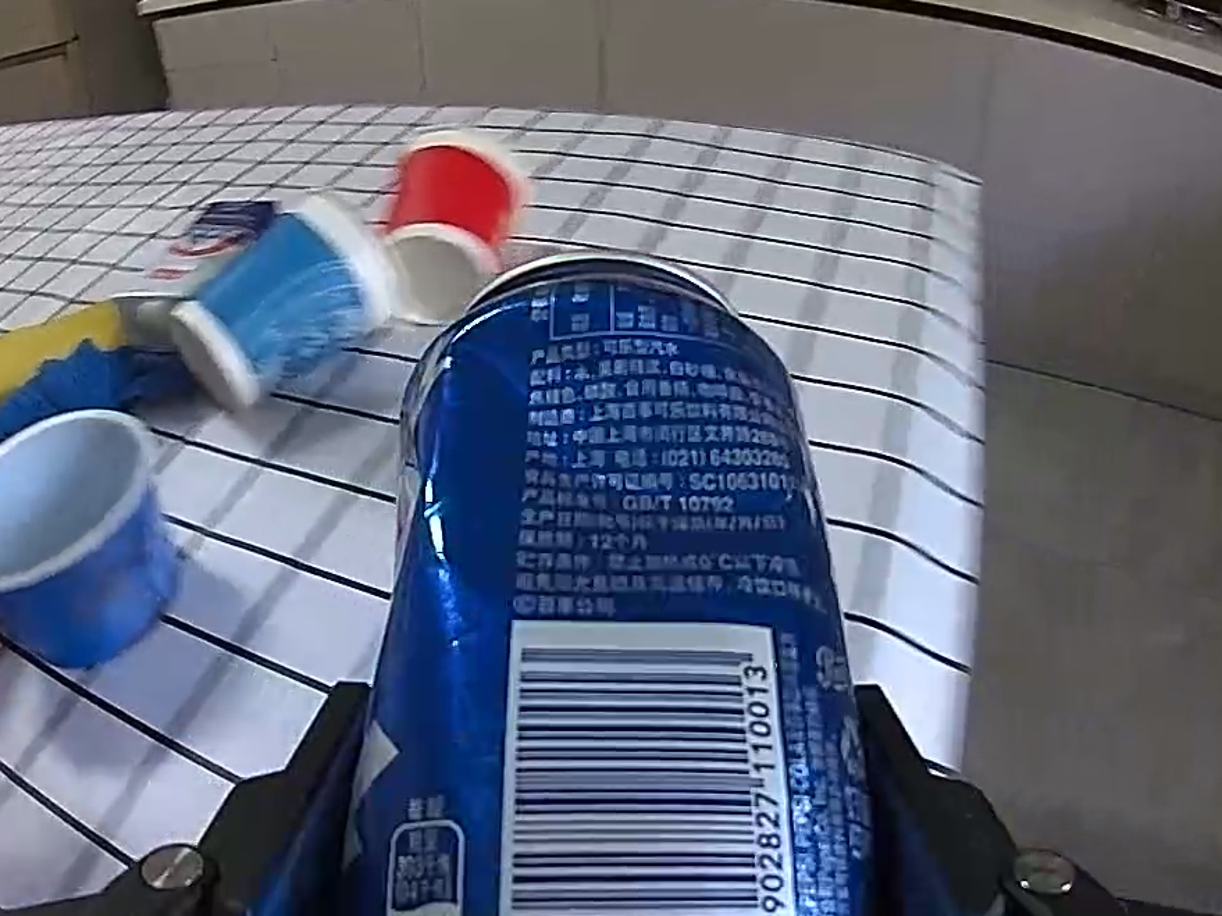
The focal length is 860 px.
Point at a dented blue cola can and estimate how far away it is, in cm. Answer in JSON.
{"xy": [605, 890], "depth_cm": 7.0}
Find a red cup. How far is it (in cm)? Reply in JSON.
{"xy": [458, 186], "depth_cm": 36.4}
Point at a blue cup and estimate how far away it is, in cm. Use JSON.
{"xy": [79, 481], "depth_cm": 26.0}
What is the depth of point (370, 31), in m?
1.63
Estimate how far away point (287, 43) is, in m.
1.71
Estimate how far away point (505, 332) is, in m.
0.11
